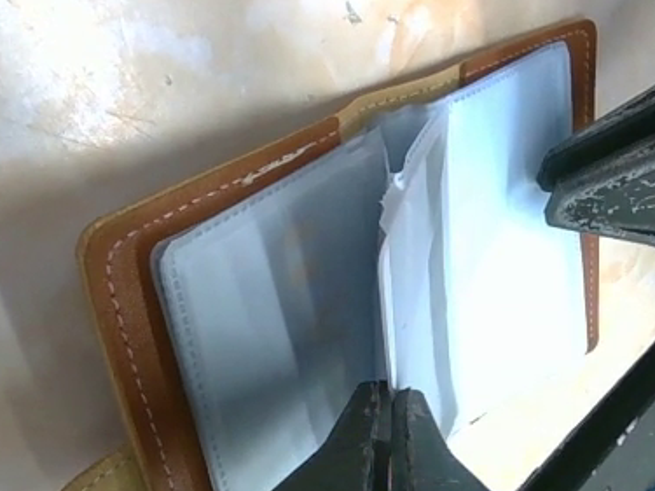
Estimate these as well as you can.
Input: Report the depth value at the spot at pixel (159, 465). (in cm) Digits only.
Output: 13.1
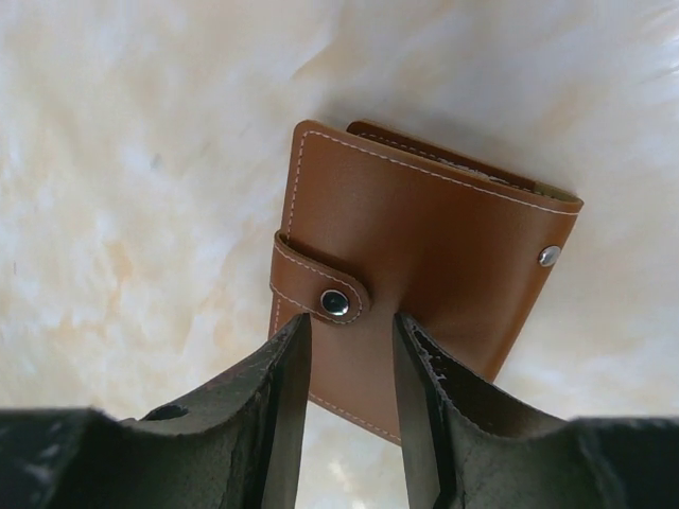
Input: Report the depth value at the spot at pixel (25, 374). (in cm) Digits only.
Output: 29.3
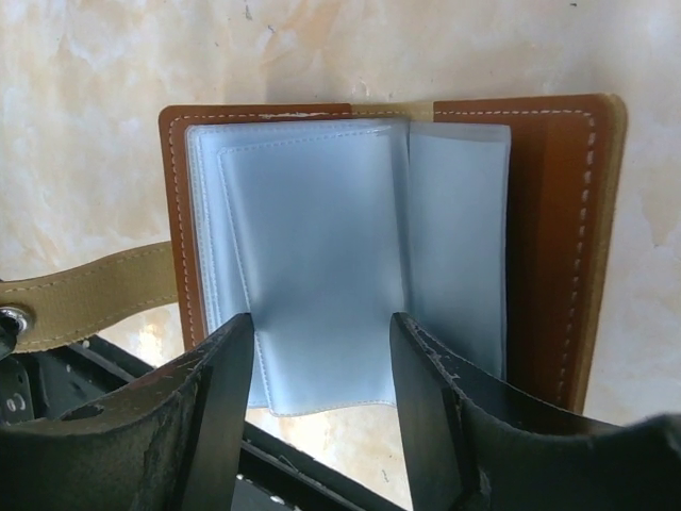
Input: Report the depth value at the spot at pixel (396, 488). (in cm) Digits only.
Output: 18.7
